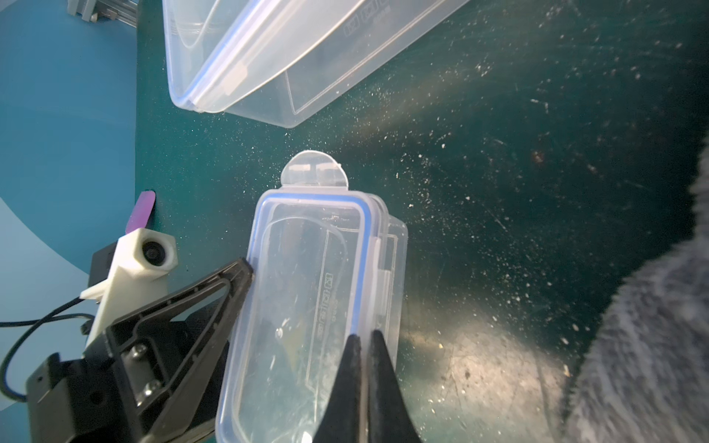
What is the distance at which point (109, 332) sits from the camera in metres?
0.126

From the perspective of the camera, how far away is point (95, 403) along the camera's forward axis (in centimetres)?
11.6

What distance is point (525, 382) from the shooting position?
116 mm

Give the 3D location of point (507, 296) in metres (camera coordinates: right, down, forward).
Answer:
(0.075, 0.040, 0.121)

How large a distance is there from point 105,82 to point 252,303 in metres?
0.640

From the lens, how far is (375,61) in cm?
17.0

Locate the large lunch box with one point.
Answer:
(306,57)

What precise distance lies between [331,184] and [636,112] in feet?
0.424

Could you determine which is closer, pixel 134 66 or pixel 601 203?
pixel 601 203

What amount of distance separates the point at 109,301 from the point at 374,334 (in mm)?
158

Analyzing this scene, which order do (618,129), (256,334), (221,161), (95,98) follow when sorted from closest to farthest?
(618,129), (256,334), (221,161), (95,98)

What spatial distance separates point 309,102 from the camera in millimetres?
208

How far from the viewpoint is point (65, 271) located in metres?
0.450

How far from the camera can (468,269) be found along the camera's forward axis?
13.2cm

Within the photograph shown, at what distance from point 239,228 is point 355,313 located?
0.212 m

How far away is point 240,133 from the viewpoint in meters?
0.271

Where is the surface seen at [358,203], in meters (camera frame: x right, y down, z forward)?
(0.002, -0.002, 0.109)

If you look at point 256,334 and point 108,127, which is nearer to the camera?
point 256,334
